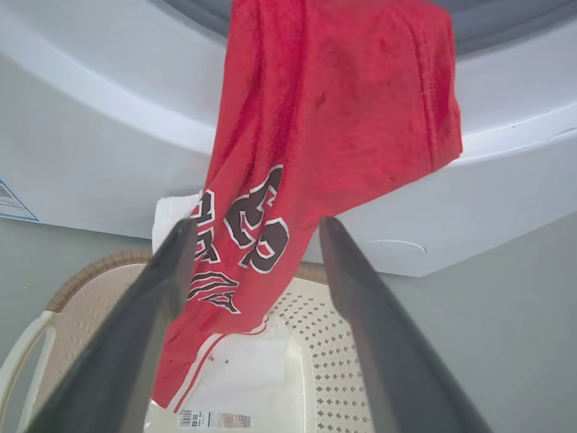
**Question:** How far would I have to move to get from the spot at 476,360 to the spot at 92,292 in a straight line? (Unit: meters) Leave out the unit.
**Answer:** 0.546

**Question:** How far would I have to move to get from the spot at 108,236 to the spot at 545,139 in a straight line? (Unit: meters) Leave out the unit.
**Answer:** 0.467

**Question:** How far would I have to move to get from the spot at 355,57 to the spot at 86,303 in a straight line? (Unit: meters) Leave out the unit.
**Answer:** 0.290

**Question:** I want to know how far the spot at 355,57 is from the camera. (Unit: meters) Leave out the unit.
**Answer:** 0.180

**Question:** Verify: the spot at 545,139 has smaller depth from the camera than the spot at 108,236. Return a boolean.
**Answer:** true

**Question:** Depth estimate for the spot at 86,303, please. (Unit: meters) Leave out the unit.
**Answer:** 0.266

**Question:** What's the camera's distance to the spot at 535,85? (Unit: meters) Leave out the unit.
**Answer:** 0.205

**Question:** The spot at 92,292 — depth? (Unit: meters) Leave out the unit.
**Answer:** 0.269

